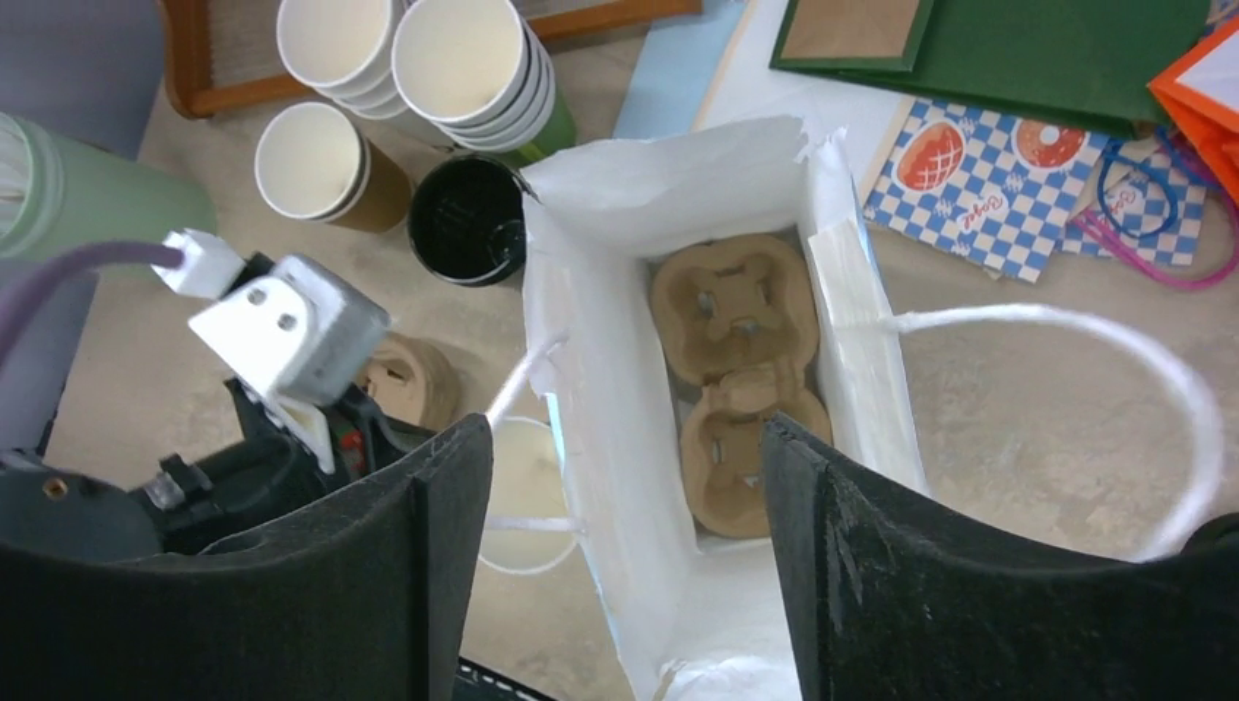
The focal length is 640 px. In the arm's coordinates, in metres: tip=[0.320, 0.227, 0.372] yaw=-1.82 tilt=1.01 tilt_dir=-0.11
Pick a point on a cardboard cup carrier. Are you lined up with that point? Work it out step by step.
Cardboard cup carrier: at (738, 367)
Where the gripper would land if lowered vertically: (724, 425)
Offset right in the picture ≈ 0.011 m
Offset up in the picture ≈ 0.041 m
Picture right, in the arm's axes = (cos(yaw), sin(yaw)) = (cos(-1.82), sin(-1.82)) = (-0.247, -0.969)
Picture up, in the arm's axes = (-sin(yaw), cos(yaw)) = (0.969, -0.247)
Move = offset right × picture right + offset up × picture up = 0.011 × (-0.247, -0.969) + 0.041 × (0.969, -0.247) = (0.037, -0.021) m
Target = tip + move = (0.320, 0.227) + (0.037, -0.021) = (0.357, 0.206) m
Length of the move = √(0.037² + (-0.021)²) = 0.043 m
Lined up (within 0.02 m)? 0.043 ≥ 0.02, so no
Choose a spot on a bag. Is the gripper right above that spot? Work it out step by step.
Bag: at (585, 367)
Where the gripper would land if lowered vertically: (724, 425)
Offset right in the picture ≈ -0.050 m
Offset up in the picture ≈ 0.026 m
Picture right, in the arm's axes = (cos(yaw), sin(yaw)) = (cos(-1.82), sin(-1.82)) = (-0.247, -0.969)
Picture up, in the arm's axes = (-sin(yaw), cos(yaw)) = (0.969, -0.247)
Move = offset right × picture right + offset up × picture up = -0.050 × (-0.247, -0.969) + 0.026 × (0.969, -0.247) = (0.038, 0.042) m
Target = tip + move = (0.320, 0.227) + (0.038, 0.042) = (0.358, 0.269) m
Length of the move = √(0.038² + 0.042²) = 0.057 m
Lined up (within 0.02 m)? 0.057 ≥ 0.02, so no
